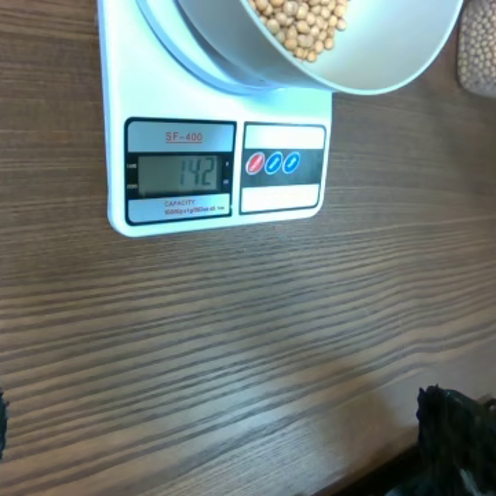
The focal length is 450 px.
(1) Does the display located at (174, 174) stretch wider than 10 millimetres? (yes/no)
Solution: yes
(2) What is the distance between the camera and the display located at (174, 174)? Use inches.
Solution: 9.5 inches
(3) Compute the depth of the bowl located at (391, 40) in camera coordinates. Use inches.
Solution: 9.3 inches
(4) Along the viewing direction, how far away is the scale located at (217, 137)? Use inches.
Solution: 9.9 inches
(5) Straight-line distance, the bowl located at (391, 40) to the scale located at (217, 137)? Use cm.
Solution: 10.6 centimetres
